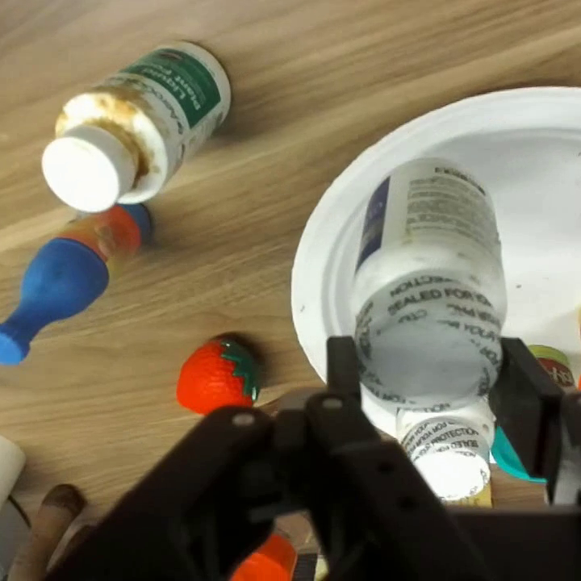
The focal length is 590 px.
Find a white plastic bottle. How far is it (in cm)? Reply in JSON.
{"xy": [135, 123], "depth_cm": 19.9}
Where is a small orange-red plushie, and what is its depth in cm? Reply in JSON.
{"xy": [217, 382], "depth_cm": 32.6}
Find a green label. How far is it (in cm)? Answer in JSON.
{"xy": [167, 65], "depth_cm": 22.8}
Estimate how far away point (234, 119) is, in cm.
27.3
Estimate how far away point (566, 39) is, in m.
0.229
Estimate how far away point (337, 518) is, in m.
0.104
